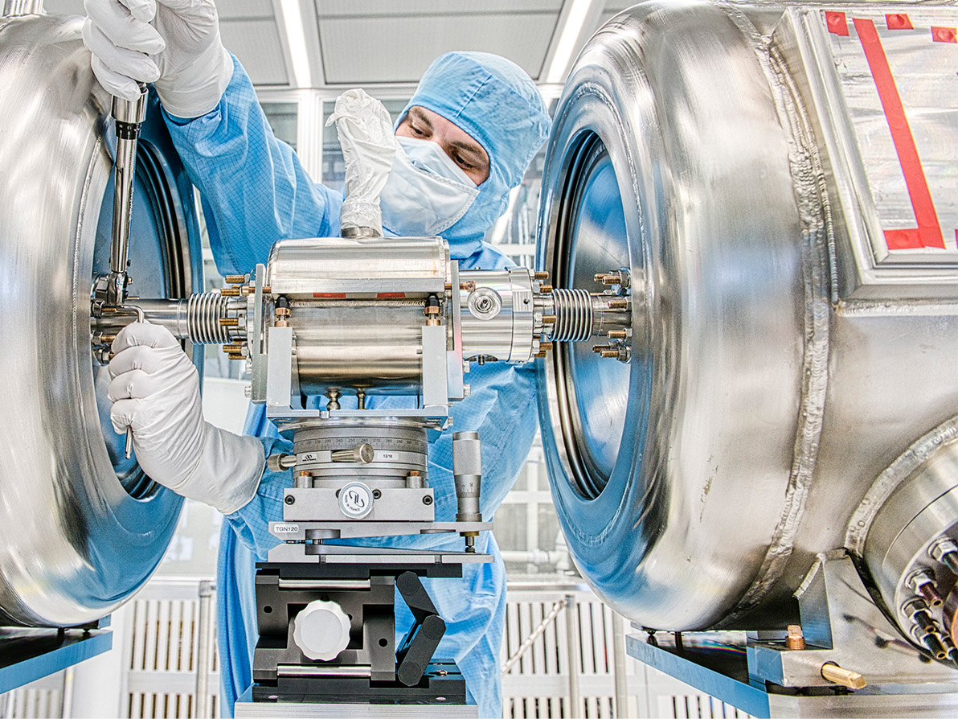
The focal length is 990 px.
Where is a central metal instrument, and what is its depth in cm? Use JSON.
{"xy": [372, 437], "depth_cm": 87.9}
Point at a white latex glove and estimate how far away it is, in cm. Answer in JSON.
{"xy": [178, 421], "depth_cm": 93.3}
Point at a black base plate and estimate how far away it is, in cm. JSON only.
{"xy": [366, 690], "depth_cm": 78.2}
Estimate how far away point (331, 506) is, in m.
0.838
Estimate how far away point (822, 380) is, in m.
0.765
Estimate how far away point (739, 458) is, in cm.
77.1
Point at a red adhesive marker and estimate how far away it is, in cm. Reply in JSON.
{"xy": [902, 146], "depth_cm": 78.0}
